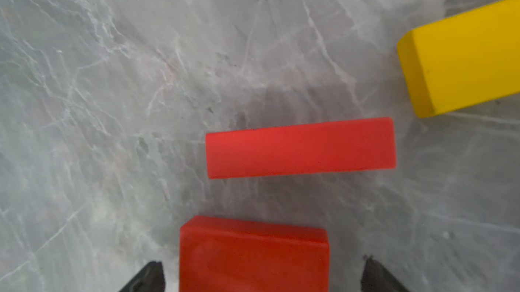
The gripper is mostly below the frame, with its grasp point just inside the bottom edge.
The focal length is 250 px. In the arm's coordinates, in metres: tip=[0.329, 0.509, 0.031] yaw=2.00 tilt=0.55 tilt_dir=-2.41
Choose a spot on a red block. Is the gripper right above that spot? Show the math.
Red block: pixel (254, 269)
Going straight down, the gripper lands at: (255, 276)
Gap right in the picture: about -0.001 m
Gap up in the picture: about 0.003 m
Picture right, in the arm's axes = (cos(yaw), sin(yaw)) = (cos(2.00), sin(2.00)) = (-0.416, 0.909)
Picture up, in the arm's axes = (-sin(yaw), cos(yaw)) = (-0.909, -0.416)
Move = gap right * picture right + gap up * picture up = -0.001 * (-0.416, 0.909) + 0.003 * (-0.909, -0.416) = (-0.002, -0.002) m
Goal = tip + move = (0.329, 0.509) + (-0.002, -0.002) = (0.327, 0.507) m
Distance to move = sqrt((-0.002)^2 + (-0.002)^2) = 0.003 m
Lined up (within 0.02 m)? 0.003 < 0.02, so yes
